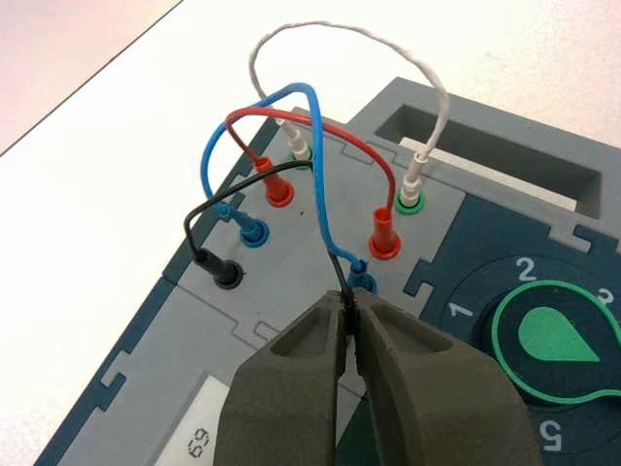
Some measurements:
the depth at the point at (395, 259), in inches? Maybe 7.1 in.
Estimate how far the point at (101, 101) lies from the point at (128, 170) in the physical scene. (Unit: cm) Straight line: 8.5 cm.
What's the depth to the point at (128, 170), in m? Estimated at 0.339 m.
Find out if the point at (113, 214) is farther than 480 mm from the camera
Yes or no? no
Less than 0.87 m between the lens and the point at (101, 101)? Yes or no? yes
